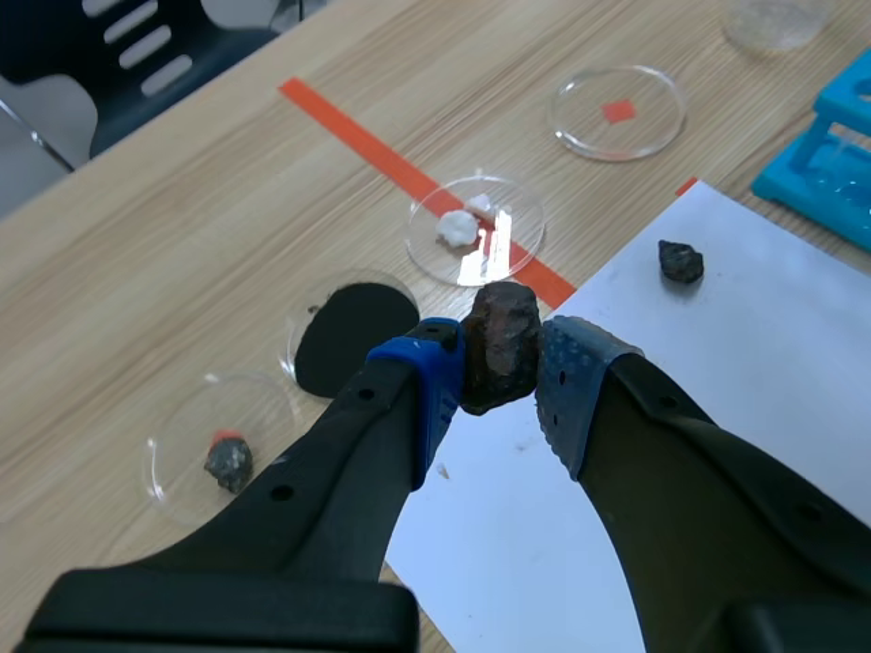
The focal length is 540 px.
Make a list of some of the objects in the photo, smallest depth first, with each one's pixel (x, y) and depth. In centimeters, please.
1. white paper sheet: [498, 546]; 26.0 cm
2. small dark gray rock: [229, 460]; 28.3 cm
3. small dark gray rock: [679, 263]; 29.8 cm
4. clear glass petri dish: [255, 407]; 31.7 cm
5. black powder: [358, 317]; 32.8 cm
6. white chunk: [459, 227]; 33.4 cm
7. clear glass petri dish: [504, 245]; 33.9 cm
8. white chunk: [482, 203]; 34.2 cm
9. clear glass petri dish: [626, 113]; 37.5 cm
10. black chair: [38, 38]; 76.0 cm

